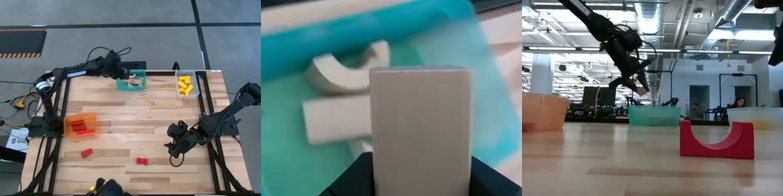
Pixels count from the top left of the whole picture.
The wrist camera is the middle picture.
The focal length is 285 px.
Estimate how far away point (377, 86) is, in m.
0.081
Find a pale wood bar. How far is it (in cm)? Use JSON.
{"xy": [420, 159], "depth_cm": 8.4}
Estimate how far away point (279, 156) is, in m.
0.195
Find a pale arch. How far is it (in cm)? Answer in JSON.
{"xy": [341, 72], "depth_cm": 18.7}
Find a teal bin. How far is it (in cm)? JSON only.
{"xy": [261, 133], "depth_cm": 19.1}
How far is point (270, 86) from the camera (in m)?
0.196
